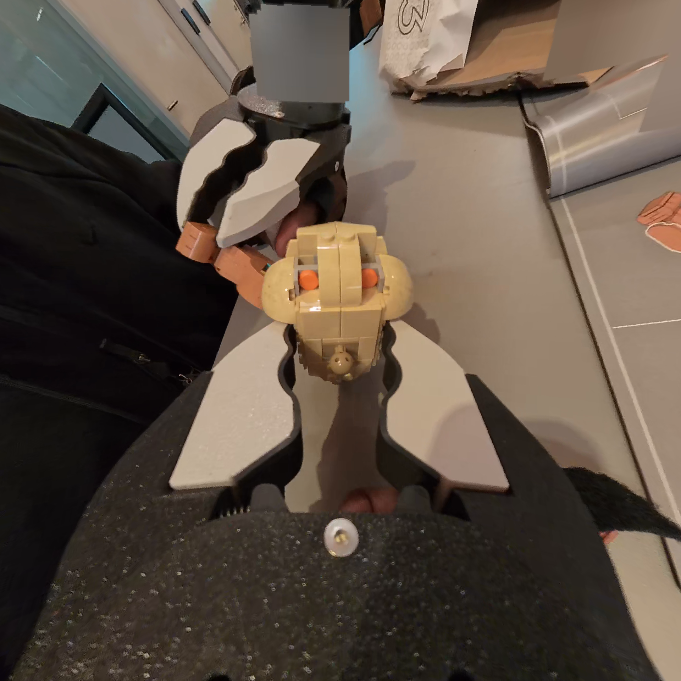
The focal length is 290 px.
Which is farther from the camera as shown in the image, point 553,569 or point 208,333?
point 208,333

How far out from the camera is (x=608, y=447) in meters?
0.115

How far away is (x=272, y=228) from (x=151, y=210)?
8.91 inches

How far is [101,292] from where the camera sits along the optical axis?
0.234 meters

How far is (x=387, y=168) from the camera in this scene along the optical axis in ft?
0.988

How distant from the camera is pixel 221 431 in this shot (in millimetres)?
72

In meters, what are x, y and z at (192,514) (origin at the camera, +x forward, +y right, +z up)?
(0.056, -0.029, -0.034)

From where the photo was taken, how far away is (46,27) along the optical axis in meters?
1.768

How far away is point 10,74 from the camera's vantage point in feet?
6.209

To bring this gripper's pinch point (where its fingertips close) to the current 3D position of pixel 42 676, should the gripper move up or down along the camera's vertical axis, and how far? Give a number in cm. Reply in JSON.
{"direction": "down", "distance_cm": 5.5}

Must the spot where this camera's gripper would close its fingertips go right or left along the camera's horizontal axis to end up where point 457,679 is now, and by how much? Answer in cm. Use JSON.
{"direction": "right", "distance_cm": 1.6}

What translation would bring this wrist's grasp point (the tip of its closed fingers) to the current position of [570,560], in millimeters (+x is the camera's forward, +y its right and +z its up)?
(-93, 41, -49)

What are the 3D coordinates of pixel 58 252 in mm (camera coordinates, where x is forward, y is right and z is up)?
(220, -217, 68)

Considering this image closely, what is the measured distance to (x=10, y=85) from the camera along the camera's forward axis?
192.3 centimetres

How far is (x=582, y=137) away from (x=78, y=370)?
35.1 centimetres

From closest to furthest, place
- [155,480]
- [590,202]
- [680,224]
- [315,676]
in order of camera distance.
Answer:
[315,676]
[155,480]
[680,224]
[590,202]

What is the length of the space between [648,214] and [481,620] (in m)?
0.198

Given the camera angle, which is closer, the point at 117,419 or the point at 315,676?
the point at 315,676

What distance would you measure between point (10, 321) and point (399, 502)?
273 mm

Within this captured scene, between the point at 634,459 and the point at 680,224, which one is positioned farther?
the point at 680,224

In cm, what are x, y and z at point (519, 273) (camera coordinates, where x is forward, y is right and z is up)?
(16.9, 10.6, 4.0)

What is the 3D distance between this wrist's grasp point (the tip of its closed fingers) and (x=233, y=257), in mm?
68

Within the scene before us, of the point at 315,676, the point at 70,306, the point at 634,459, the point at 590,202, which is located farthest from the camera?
the point at 70,306

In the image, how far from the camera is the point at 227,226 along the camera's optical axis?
0.147 metres

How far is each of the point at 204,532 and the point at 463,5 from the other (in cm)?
43.6

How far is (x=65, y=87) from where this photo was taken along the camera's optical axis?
6.473ft

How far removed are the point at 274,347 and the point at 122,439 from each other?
0.654ft
